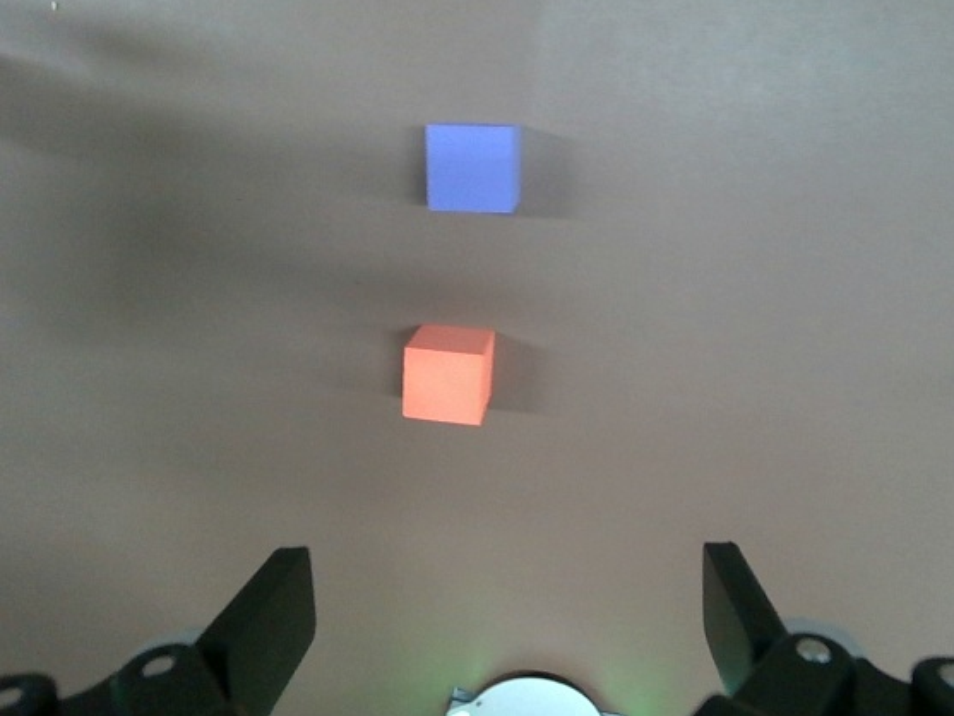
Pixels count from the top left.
- In the frame, is the blue block at [473, 161] left or right of the gripper jaws?
- Left.
- With respect to the image's vertical axis, is the orange block at [447, 358] displaced down or up from the blue block at [473, 161]?
- Down.
- In this photo, is the gripper on the right or the left side of the orange block at [447, 358]?
- Right.
- Would the gripper's fingertips be short of the orange block at [447, 358] after a 200 mm push forward?
- Yes.
- Is advancing the gripper 200 mm enough to take its fingertips past the blue block at [473, 161]?
- No.
